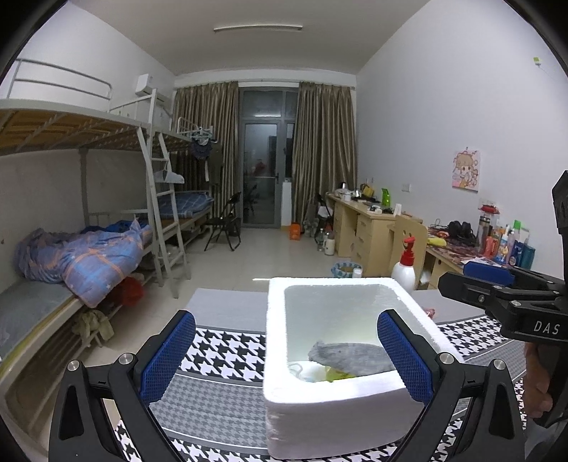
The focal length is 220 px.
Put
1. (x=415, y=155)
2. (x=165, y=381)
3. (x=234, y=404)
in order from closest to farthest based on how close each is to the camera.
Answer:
(x=165, y=381) < (x=234, y=404) < (x=415, y=155)

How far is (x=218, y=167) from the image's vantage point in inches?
137.23

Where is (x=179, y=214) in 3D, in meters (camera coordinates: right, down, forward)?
(-1.424, -0.247, 2.779)

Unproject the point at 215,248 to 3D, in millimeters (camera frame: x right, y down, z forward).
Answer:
(-957, 238, 2992)

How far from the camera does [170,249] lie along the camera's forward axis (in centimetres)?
212.5

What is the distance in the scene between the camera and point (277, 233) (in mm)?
3819

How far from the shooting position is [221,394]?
24.4 centimetres

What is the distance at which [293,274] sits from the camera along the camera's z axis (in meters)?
2.313

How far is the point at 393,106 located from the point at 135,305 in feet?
11.571

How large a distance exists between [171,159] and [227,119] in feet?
4.140

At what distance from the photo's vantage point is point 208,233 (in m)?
3.553

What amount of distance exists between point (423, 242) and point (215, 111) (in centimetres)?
375.8

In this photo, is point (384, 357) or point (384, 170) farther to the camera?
point (384, 170)

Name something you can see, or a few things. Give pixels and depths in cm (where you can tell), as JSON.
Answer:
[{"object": "folding chair", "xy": [226, 223], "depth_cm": 312.5}, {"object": "blue quilt", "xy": [83, 256]}, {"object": "bunk bed", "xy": [86, 198]}]

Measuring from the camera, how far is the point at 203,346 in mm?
340

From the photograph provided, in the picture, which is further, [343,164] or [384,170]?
[343,164]

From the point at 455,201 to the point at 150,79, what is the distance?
3.941 m

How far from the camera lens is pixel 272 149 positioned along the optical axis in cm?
381.1
